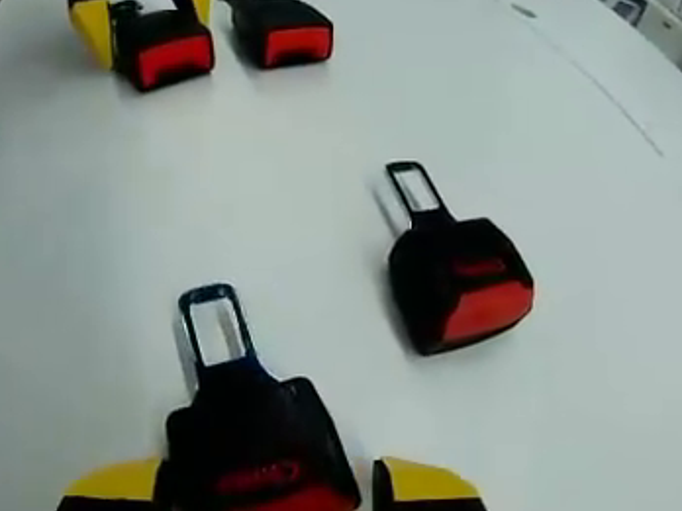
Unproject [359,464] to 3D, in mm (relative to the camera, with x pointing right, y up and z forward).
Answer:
(9, -72, 131)

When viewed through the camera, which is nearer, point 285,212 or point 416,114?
point 285,212

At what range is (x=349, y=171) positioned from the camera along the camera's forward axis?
209 mm

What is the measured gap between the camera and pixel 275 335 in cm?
15.0

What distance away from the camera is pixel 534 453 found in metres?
0.147

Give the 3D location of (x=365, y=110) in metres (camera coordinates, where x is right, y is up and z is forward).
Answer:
(0.018, 0.088, 0.244)

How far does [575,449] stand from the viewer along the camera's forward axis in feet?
0.498

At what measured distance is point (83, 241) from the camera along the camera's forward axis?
153 mm

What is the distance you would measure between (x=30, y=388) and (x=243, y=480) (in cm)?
8.9

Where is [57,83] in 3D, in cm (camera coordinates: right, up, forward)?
(-18.0, 12.2, 21.3)

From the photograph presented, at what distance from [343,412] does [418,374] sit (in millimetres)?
34

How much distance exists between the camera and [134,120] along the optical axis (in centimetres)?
20.1

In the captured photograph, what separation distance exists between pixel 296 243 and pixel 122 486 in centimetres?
12.0

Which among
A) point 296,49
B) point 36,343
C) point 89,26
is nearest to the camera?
point 36,343

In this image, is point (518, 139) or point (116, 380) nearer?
point (116, 380)

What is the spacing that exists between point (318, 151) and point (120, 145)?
0.104 metres

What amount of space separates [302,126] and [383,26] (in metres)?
0.184

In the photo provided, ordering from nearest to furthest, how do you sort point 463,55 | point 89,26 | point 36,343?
1. point 36,343
2. point 89,26
3. point 463,55

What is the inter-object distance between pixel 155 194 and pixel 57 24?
25.6 cm

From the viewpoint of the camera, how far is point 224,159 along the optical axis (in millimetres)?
196

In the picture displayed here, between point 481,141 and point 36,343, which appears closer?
point 36,343

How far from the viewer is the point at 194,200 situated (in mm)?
178

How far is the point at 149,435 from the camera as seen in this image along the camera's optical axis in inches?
4.66
